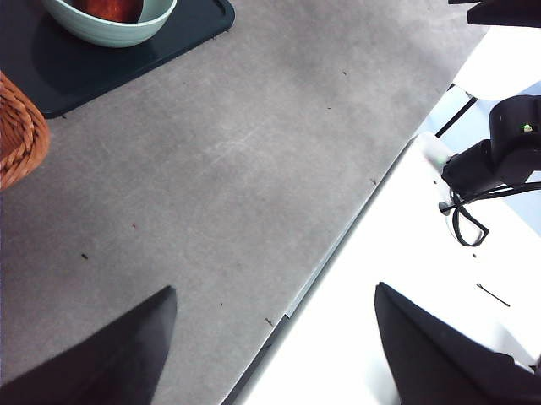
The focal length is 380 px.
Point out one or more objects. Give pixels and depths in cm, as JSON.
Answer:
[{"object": "bowl", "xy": [110, 24], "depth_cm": 31.2}]

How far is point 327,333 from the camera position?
0.36m

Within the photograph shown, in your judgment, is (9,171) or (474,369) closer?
(474,369)

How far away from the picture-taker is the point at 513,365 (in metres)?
0.08

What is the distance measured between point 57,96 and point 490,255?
1.733 ft

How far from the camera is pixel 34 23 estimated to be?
0.34 meters

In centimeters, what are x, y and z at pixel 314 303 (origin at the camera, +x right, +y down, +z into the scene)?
(3.5, 9.6, 36.6)

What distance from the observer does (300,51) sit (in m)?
0.49

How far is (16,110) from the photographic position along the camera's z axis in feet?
0.82

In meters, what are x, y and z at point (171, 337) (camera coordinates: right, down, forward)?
(-0.032, 0.041, 0.117)

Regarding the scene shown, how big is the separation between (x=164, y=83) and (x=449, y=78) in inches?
18.99

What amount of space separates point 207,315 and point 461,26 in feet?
2.38

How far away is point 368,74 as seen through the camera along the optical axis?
1.783 feet

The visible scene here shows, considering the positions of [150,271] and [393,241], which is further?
[393,241]

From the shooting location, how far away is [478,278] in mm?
484

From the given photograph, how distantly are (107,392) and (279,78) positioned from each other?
425 millimetres

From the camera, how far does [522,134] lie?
411 mm

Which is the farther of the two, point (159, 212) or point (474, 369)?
point (159, 212)
